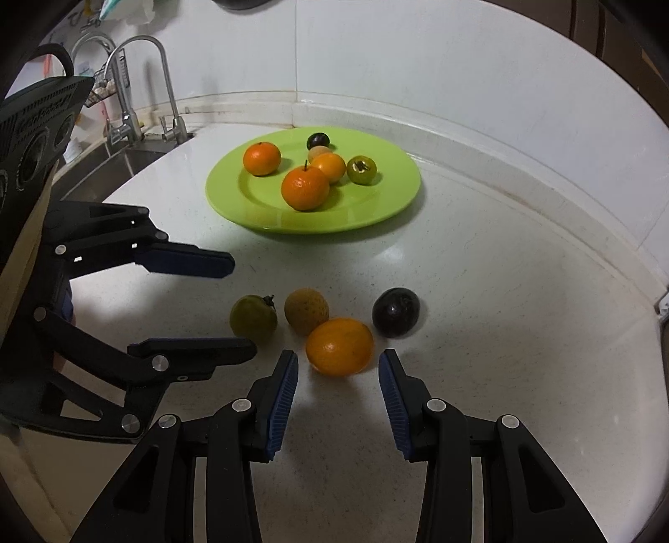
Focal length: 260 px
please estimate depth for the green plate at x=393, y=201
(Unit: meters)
Estimated at 0.206 metres.
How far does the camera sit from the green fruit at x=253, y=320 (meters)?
That's 0.132 metres.
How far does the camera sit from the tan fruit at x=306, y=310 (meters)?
About 0.139 metres from the camera.
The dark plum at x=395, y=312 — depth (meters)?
I'd estimate 0.138 metres.
